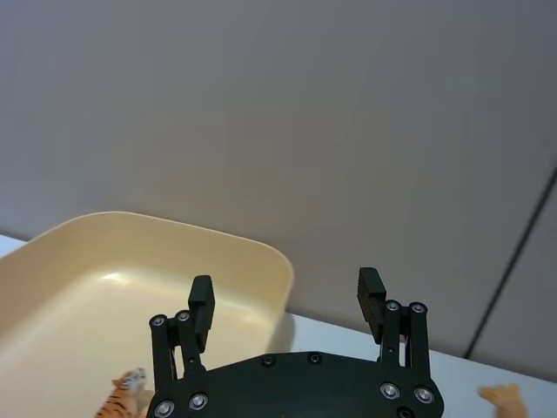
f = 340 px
Query: i need the depth for the spot at (x=498, y=236)
Result: 26.7 centimetres
Query: Please compute the straight-line distance between the tan-yellow animal toy at (x=505, y=399) and the spot at (x=21, y=328).
Result: 39.2 centimetres
Query: Is the spot at (x=21, y=328) farther from the camera than the spot at (x=324, y=387), or is it the other way around?
Result: The spot at (x=21, y=328)
Query: Need the closer of the tan-yellow animal toy at (x=505, y=399) and the spot at (x=114, y=42) to the camera.
Result: The tan-yellow animal toy at (x=505, y=399)
Query: how far away is the spot at (x=83, y=20) from the camera in this shot
Result: 28.8 centimetres
